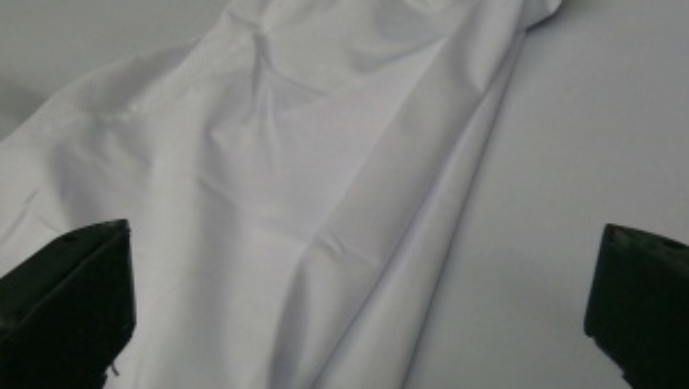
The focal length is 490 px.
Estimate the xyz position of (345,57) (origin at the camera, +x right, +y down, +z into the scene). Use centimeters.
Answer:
(0.0, -6.7, 23.8)

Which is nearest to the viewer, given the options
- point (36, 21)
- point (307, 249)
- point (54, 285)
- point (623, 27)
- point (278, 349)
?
point (54, 285)

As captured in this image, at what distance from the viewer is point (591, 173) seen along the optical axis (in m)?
0.176

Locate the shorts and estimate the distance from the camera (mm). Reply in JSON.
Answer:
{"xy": [285, 157], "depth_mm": 211}

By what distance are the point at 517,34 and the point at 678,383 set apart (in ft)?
0.617

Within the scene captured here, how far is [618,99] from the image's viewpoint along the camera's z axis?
199mm

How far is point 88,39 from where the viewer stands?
1.155 feet

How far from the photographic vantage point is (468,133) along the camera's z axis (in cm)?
19.6

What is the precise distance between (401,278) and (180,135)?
0.410ft

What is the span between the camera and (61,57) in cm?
34.2

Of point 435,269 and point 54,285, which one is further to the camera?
point 435,269

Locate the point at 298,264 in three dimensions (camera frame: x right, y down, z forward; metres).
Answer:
(-0.016, 0.025, 0.170)

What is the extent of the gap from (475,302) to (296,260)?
6.3cm

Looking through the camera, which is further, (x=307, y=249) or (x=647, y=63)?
(x=647, y=63)

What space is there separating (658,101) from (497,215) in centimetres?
8.2

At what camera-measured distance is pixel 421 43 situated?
0.235 metres

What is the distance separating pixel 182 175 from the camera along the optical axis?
206 mm

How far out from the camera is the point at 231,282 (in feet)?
0.570
